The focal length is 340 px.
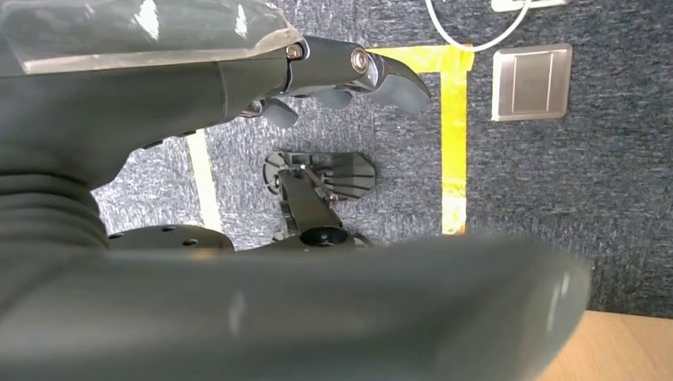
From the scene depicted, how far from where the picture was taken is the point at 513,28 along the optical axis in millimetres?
568

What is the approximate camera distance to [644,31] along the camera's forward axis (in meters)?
0.531

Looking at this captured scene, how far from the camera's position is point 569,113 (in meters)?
0.592

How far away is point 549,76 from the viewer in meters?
0.575
